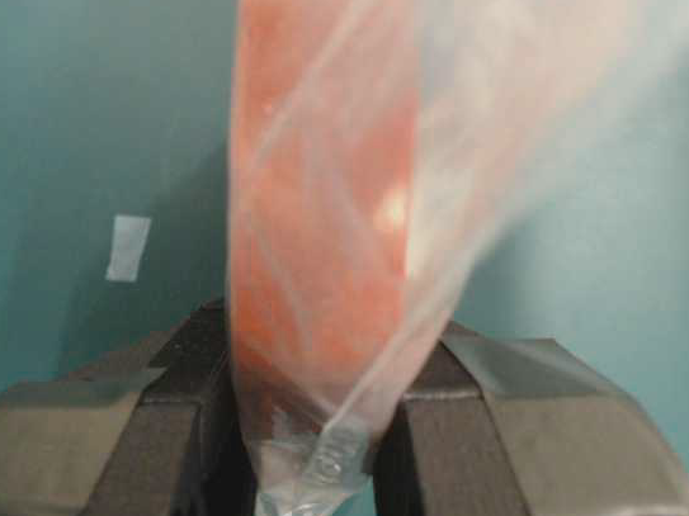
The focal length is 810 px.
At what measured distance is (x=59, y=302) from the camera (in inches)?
5.98

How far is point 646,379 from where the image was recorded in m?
0.162

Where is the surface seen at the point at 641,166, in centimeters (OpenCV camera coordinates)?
(6.4, -2.0, 17.4)

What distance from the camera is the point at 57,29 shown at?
0.166 metres

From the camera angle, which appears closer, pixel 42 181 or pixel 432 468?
pixel 432 468

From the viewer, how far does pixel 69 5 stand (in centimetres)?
16.7

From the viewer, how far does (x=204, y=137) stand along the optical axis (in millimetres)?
160

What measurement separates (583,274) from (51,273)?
106mm

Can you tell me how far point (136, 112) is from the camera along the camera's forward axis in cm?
16.3

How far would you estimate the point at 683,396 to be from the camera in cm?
16.1

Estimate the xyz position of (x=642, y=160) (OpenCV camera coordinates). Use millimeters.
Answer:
(64, -21, 175)

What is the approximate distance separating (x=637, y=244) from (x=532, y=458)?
0.105 meters

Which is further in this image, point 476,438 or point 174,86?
point 174,86

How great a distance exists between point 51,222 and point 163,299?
27mm

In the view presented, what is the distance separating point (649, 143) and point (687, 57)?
0.023 m

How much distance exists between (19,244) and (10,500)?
0.303ft

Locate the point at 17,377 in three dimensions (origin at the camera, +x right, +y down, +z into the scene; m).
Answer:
(-0.060, 0.022, 0.146)

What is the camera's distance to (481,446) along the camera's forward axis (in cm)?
7.9

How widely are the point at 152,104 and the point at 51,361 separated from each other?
55mm

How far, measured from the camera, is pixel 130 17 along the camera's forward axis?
0.167 meters
